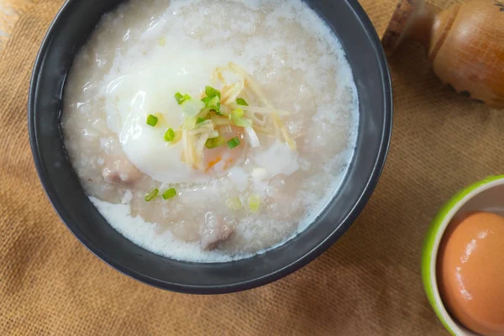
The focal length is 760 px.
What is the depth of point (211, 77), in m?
0.334
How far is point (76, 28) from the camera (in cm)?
33.3
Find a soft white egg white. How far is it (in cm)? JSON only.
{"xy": [161, 101], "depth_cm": 33.2}
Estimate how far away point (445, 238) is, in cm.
35.7
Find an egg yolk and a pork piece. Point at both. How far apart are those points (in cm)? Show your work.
Egg yolk: pixel (224, 151), depth ≈ 33.3 cm
Pork piece: pixel (120, 171), depth ≈ 33.2 cm
Offset across the image ≈ 4.7 cm
Depth offset = 33.3 - 33.2 = 0.1 cm
Straight-line distance = √(offset across the image² + depth offset²) = √(4.7² + 0.1²) = 4.7 cm
